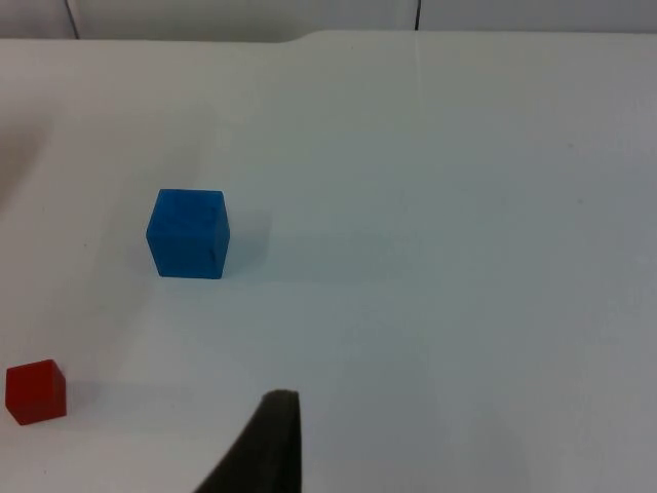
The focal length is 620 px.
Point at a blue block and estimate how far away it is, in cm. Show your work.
Location: (188, 233)
Opposite edges: (186, 276), (189, 190)
Size in the image = √((189 - 186)² + (276 - 190)²) = 86 px
Actual size ≈ 6.8 cm
Depth = focal length × actual size / size in the image = 620 × 6.8 / 86 = 49.0 cm
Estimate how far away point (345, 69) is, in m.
0.69
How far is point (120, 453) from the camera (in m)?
0.40
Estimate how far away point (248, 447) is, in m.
0.09
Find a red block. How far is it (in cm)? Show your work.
Location: (35, 390)
Opposite edges: (28, 363), (41, 420)
Size in the image = √((41 - 28)² + (420 - 363)²) = 58 px
Actual size ≈ 3.9 cm
Depth = focal length × actual size / size in the image = 620 × 3.9 / 58 = 41.7 cm
